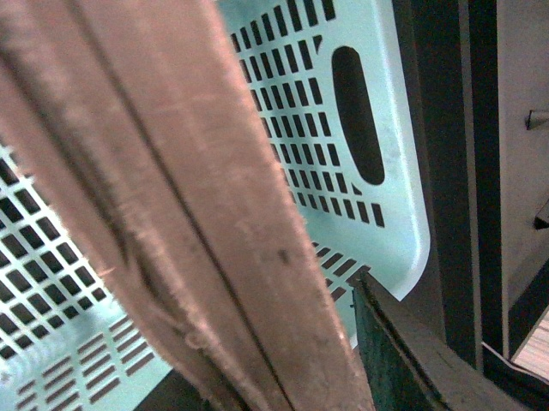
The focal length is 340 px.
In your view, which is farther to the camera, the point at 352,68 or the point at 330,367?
the point at 352,68

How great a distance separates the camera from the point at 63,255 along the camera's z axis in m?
0.299

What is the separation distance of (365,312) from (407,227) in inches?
8.21

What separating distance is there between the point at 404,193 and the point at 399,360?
209 mm

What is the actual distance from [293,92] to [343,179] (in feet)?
0.274

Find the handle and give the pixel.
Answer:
(171, 214)

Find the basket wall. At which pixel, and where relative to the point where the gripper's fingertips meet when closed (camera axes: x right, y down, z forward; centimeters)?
(343, 128), offset (4.4, -8.3, 16.0)

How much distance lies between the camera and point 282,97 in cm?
28.4

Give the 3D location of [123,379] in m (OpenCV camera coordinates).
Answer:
(-0.120, 0.136, 0.270)

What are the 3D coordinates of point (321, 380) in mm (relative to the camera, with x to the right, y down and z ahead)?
(10, 35, 70)

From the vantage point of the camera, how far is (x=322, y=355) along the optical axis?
69 millimetres

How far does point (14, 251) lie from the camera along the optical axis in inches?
10.92

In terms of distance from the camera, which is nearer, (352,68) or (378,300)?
(378,300)

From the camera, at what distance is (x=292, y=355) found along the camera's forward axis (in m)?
0.069

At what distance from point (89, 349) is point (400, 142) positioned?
0.316 meters

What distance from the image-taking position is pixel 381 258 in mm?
298

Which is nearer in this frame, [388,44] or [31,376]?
[388,44]

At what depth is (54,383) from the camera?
285 millimetres

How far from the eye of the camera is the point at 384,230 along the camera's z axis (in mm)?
294
